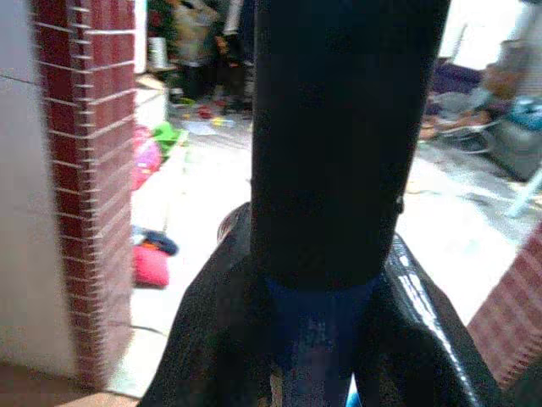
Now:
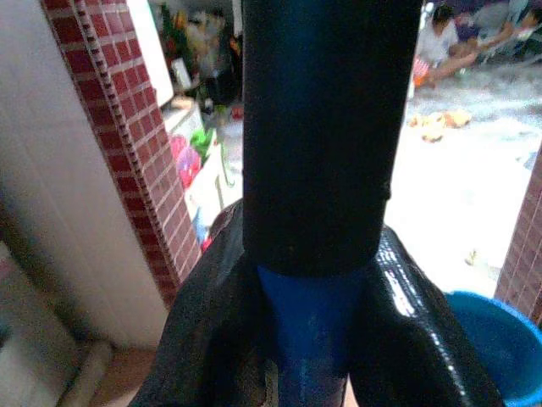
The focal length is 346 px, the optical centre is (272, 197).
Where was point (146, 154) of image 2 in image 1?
[105, 146]
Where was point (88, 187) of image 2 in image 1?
[11, 163]
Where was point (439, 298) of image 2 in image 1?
on the gripper
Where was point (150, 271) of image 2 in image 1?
[62, 282]
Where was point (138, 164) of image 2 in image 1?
[91, 155]
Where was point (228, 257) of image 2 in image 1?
on the gripper
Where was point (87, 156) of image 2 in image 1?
[23, 125]
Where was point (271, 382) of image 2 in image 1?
on the gripper
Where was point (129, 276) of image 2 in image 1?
[33, 281]
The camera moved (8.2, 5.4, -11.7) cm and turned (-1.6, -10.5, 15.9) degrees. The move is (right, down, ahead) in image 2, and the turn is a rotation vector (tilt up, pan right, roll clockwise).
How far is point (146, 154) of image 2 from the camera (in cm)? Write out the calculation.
Match in image 1: (105, 146)
Lens distortion: small
With the camera's turn undone = (105, 146) rotated by (1.6, 10.5, -15.9) degrees = (168, 176)
Parallax in x = 168 − 146 = 22 px
Pixels from centre = 168 − 272 = -104 px
Depth = (focal length × move right − pixels from centre × move ahead) / parallax = (346 × 8.2 − (-104) × (-11.7)) / 22 = (2837.2 − 1216.8) / 22 = 1620.4 / 22 = 73.7 cm
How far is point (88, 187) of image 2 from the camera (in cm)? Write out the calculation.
Match in image 1: (11, 163)
Lens distortion: small
With the camera's turn undone = (11, 163) rotated by (1.6, 10.5, -15.9) degrees = (98, 214)
Parallax in y = 214 − 187 = 27 px
Pixels from centre = 214 − 197 = 17 px
Depth = (focal length × move down − pixels from centre × move ahead) / parallax = (346 × 5.4 − 17 × (-11.7)) / 27 = (1868.4 − (-198.9)) / 27 = 2067.3 / 27 = 76.6 cm
